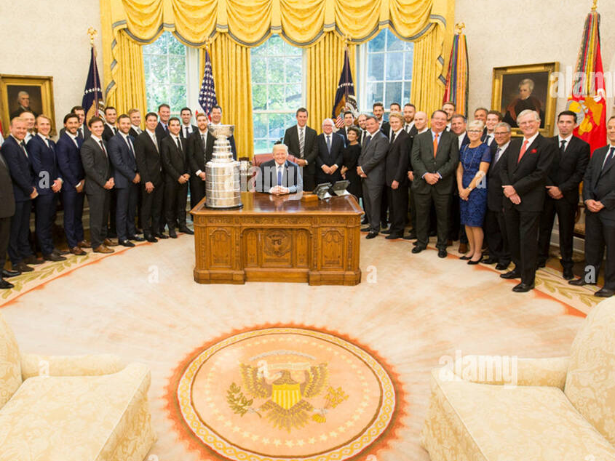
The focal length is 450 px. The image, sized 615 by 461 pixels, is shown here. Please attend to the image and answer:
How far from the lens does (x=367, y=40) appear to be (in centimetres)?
857

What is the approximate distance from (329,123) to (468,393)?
561 centimetres

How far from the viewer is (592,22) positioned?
19.8 feet

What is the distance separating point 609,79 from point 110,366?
22.8ft

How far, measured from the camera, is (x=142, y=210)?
6.89 m

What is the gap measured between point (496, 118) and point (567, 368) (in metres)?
4.04

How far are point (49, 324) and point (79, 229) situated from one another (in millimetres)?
2444

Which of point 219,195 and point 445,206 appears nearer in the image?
point 219,195

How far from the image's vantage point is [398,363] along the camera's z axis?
3.77 m

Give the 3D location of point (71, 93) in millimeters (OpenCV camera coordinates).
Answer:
(-4071, -2366, 7298)

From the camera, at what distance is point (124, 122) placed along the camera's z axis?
6299 mm

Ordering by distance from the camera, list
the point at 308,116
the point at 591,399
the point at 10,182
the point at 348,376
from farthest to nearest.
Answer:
the point at 308,116 > the point at 10,182 > the point at 348,376 > the point at 591,399

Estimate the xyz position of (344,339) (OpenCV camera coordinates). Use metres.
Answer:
(0.31, 0.97, 4.12)

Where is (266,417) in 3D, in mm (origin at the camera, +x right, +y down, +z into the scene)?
(-288, 1244, 3028)

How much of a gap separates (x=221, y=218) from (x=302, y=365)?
219 centimetres

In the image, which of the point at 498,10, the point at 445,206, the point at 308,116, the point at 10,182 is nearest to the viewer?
the point at 10,182

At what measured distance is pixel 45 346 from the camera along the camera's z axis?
3.78m

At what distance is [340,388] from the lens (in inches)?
133

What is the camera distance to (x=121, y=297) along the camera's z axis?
4.84 meters

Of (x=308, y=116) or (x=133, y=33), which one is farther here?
(x=308, y=116)

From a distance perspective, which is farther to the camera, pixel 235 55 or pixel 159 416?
pixel 235 55

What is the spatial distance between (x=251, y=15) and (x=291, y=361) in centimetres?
724

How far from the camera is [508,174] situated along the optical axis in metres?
5.30
